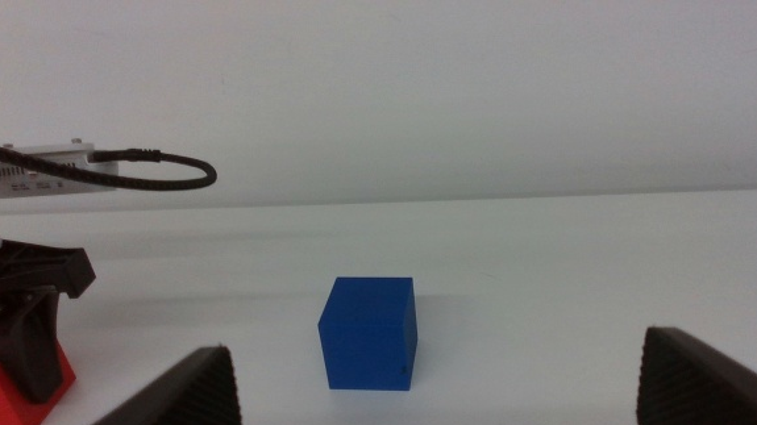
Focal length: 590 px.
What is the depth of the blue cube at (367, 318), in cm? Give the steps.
True span ≈ 6.7 cm
Edge pixels: (367, 278), (367, 390)
Span in pixels = 390 - 278 = 112 px
Distance = focal length · true span / span in pixels = 590 · 6.7 / 112 = 35.3 cm
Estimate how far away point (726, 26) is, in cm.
56.2
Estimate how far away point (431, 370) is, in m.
0.373
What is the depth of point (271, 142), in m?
0.635
